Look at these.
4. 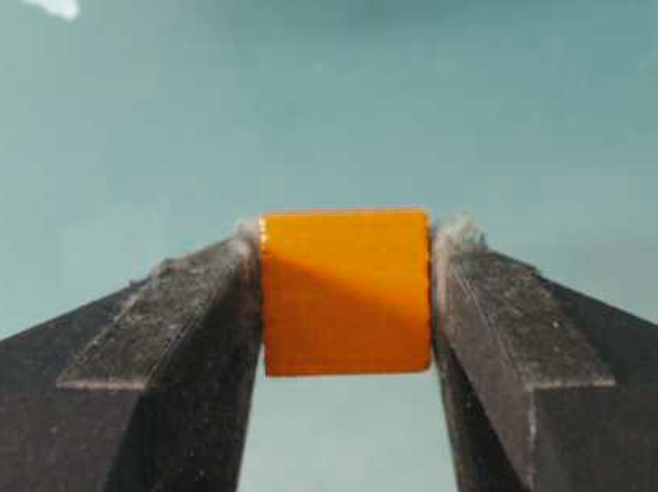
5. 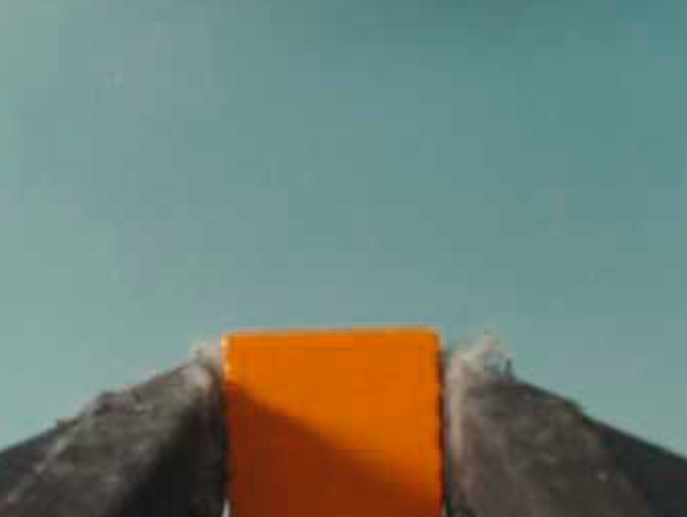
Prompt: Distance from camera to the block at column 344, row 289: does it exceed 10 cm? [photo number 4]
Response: Yes.

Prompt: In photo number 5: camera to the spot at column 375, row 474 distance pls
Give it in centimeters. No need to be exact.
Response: It's about 15 cm away.

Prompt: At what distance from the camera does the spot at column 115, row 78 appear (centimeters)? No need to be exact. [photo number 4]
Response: I'd estimate 25 cm.

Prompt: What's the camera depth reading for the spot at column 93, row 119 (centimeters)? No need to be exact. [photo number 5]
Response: Depth: 31 cm.

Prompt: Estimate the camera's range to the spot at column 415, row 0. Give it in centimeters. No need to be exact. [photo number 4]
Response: The camera is 24 cm from the spot at column 415, row 0.

